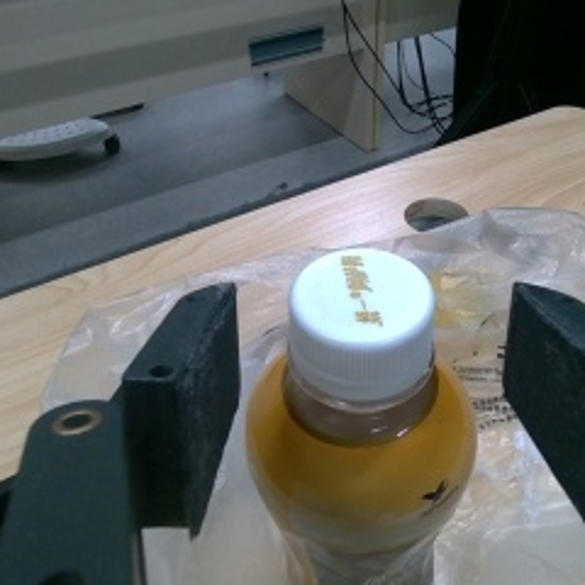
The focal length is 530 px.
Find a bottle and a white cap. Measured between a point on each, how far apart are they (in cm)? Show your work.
Bottle: pixel (361, 442), depth ~ 11.3 cm
White cap: pixel (361, 301), depth ~ 10.5 cm
Offset in the image plane ~ 3.0 cm
Depth offset = 11.3 - 10.5 = 0.8 cm
Straight-line distance = sqrt(offset in the image plane**2 + depth offset**2) = sqrt(3.0**2 + 0.8**2) = 3.1 cm
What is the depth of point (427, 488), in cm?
11.6
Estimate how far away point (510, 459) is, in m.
0.241
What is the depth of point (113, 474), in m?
0.055
